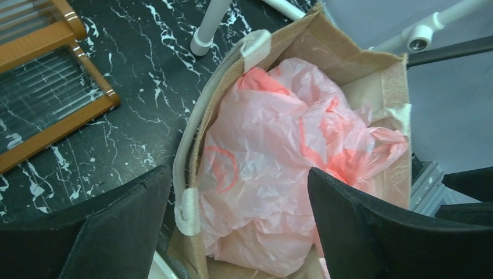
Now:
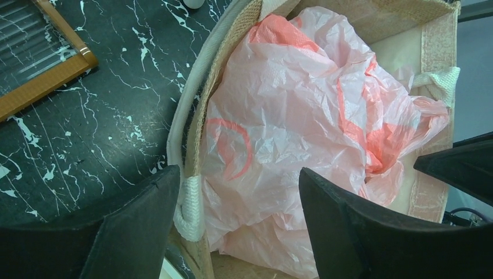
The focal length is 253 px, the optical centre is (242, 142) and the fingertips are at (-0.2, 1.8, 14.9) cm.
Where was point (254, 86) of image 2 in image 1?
[239, 122]
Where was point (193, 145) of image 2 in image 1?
[192, 165]
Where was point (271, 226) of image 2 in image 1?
[254, 232]
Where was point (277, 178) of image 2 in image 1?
[255, 191]
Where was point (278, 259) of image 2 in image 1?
[259, 259]
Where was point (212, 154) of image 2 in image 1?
[208, 173]
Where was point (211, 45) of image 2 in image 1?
[210, 87]
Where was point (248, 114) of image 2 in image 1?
[235, 143]
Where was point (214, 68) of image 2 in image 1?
[207, 109]
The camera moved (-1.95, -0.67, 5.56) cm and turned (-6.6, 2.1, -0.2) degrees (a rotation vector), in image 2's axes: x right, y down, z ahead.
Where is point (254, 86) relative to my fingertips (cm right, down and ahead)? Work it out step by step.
Match in image 1: (239, 122)
Lens distortion: small
With the camera's turn undone = (239, 122) rotated by (6.6, -2.1, 0.2) degrees = (230, 92)
Shift in x = 230 - 254 = -24 px
Pixels from centre = 230 - 242 = -12 px
Depth = (focal length * move right - pixels from centre * move ahead) / shift = (253 * (-1.95) - (-12) * 5.56) / (-24) = (-493.35 - (-66.72)) / (-24) = -426.63 / (-24) = 17.8 cm
Right of the camera = (x - centre x) * depth / focal length = (254 - 242) * 17.8 / 253 = 0.8 cm
Down from the camera = (y - centre y) * depth / focal length = (86 - 142) * 17.8 / 253 = -3.9 cm
From the fingertips = (right, down, depth) - fingertips = (0.8, -3.9, 17.8) - (-0.2, 1.8, 14.9) = (1.0, -5.7, 2.9) cm
Between the fingers? no
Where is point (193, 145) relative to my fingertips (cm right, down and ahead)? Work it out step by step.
Match in image 1: (192, 165)
Lens distortion: small, but the parallax is too slight for a reliable depth
Depth by eye ~ 15.1 cm
Right of the camera = (x - centre x) * depth / focal length = (193 - 242) * 15.1 / 253 = -2.9 cm
Down from the camera = (y - centre y) * depth / focal length = (145 - 142) * 15.1 / 253 = 0.2 cm
From the fingertips = (right, down, depth) - fingertips = (-2.9, 0.2, 15.1) - (-0.2, 1.8, 14.9) = (-2.7, -1.6, 0.2) cm
Between the fingers? maybe
